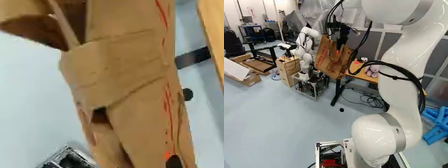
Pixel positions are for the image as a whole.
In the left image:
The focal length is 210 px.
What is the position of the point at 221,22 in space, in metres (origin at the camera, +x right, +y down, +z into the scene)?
(0.233, -0.133, 0.431)

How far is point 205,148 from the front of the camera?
1100 mm

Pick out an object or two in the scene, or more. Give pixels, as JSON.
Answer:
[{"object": "bag", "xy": [127, 73]}]

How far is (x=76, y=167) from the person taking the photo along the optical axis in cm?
100.5

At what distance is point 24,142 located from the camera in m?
1.27

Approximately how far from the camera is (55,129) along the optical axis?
4.078 feet

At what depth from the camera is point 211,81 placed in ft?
3.58

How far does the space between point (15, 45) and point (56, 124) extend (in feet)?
1.54

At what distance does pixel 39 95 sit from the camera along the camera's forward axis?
4.113 feet

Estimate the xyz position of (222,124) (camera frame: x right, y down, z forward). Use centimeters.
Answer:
(62.4, 22.4, 108.2)

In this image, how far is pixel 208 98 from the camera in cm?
109.5

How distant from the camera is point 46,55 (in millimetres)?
1239

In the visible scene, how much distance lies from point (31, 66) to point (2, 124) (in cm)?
37.6
